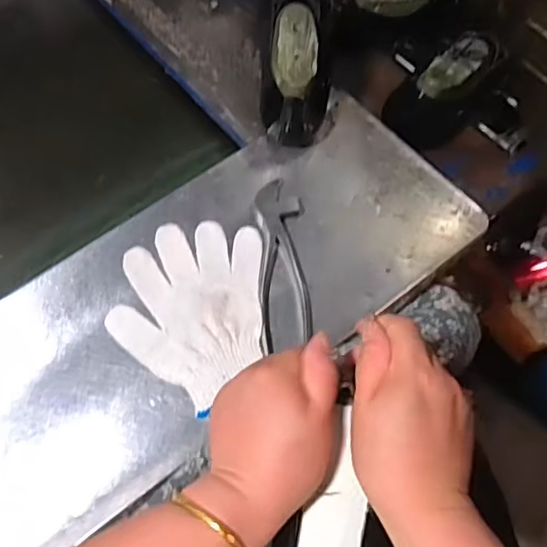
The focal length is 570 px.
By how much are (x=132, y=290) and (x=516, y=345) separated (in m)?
0.794

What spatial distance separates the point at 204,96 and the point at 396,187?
0.242m

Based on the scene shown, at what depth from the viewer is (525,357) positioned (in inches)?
43.00

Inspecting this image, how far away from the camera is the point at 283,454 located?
1.144 ft

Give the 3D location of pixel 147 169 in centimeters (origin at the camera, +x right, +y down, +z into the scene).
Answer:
(-14.5, -12.0, 63.9)

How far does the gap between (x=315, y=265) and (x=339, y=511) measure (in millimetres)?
247

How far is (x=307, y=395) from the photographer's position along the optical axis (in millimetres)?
361

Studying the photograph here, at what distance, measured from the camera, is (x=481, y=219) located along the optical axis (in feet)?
1.941

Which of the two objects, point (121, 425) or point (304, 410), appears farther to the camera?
point (121, 425)

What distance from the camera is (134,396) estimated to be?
51.0cm

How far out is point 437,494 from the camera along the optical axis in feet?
1.120

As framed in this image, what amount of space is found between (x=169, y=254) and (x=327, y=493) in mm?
274

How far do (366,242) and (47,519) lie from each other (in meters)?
0.380

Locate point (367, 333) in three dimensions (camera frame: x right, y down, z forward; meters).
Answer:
(0.061, 0.039, 0.394)

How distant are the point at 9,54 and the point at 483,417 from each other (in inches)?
39.27

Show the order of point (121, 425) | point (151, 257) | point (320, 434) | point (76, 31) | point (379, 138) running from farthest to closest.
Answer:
point (76, 31) > point (379, 138) > point (151, 257) > point (121, 425) > point (320, 434)

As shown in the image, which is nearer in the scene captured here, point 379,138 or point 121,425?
point 121,425

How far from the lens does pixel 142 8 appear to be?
0.714 meters

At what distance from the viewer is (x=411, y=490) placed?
13.51 inches

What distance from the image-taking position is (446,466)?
13.62 inches

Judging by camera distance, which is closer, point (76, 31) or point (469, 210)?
point (469, 210)

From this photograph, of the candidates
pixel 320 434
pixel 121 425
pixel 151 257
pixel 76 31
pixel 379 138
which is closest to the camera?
pixel 320 434

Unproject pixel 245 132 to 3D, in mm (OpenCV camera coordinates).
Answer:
(-31, -156, 625)
